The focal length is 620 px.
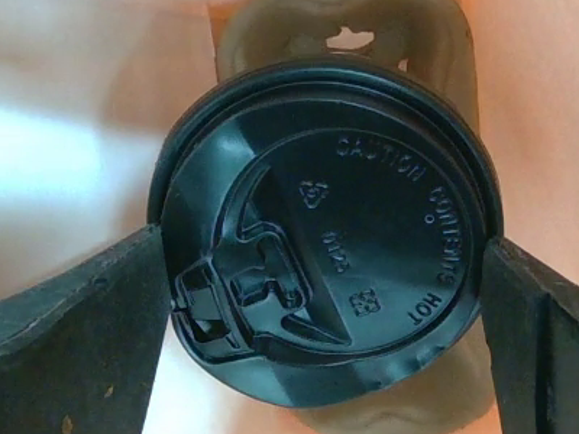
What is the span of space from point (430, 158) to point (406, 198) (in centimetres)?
1.1

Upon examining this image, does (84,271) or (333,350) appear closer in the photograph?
(84,271)

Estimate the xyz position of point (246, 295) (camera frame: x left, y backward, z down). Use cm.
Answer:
(0.9, -14.6, 1.8)

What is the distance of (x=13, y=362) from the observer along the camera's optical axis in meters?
0.085

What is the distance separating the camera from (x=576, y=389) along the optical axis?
0.082 metres

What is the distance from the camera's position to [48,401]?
94mm

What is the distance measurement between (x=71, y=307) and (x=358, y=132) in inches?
2.59

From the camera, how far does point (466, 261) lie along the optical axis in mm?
135

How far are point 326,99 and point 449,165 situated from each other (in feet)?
0.097

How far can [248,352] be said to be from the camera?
150 millimetres

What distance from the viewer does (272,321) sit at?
0.483ft

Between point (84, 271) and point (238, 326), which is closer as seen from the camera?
point (84, 271)

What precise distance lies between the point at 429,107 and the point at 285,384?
74mm

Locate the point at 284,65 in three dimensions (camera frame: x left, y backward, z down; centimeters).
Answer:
(0.1, -13.3, -3.3)

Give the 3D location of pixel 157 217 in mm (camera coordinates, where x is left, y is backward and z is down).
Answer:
(30, -146, 0)

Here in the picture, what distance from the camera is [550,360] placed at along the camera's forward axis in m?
0.092

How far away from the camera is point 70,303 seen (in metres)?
0.102

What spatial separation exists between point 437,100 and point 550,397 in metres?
0.065

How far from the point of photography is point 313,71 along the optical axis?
0.430 feet
